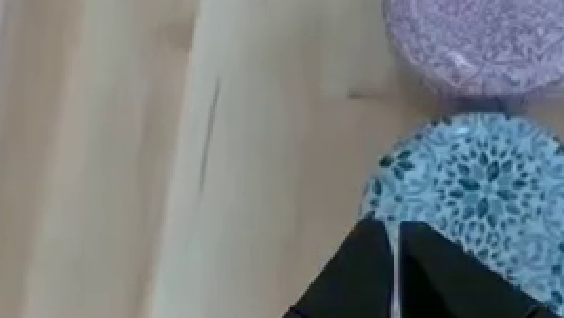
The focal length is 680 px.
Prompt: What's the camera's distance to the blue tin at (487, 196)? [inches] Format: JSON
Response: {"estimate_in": 6.5}

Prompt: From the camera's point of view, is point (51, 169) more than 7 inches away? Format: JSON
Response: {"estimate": true}

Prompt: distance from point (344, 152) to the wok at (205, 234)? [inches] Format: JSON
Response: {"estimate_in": null}

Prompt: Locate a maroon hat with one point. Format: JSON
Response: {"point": null}

